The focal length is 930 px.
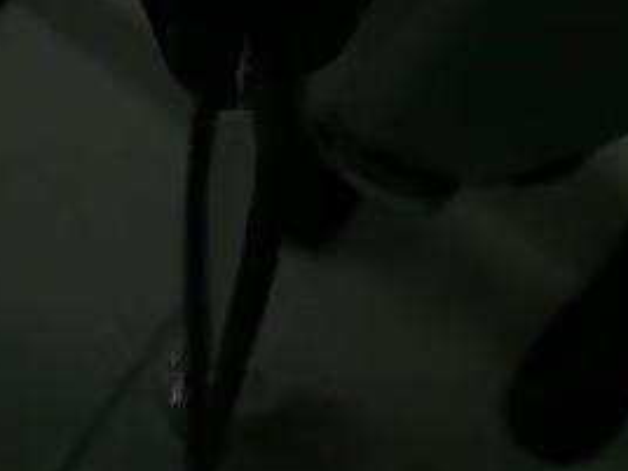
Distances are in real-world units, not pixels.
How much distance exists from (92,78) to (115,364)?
0.184 m

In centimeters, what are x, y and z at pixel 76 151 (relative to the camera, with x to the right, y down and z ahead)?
(-15.2, -5.4, 57.8)

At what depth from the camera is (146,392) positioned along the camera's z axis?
1.863ft

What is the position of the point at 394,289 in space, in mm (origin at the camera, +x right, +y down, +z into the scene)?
(48, 33, 593)

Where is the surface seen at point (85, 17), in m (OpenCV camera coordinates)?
(-0.150, -0.144, 0.592)

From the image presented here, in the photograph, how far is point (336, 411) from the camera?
580 millimetres

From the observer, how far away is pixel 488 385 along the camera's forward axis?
0.596m

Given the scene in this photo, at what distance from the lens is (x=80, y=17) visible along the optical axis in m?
0.592

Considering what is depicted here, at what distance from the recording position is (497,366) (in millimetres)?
598

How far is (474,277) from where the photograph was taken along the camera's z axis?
0.601 m

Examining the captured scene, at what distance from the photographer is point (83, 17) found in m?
0.591

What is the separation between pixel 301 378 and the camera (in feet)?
1.898

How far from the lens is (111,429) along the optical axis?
56.0 cm
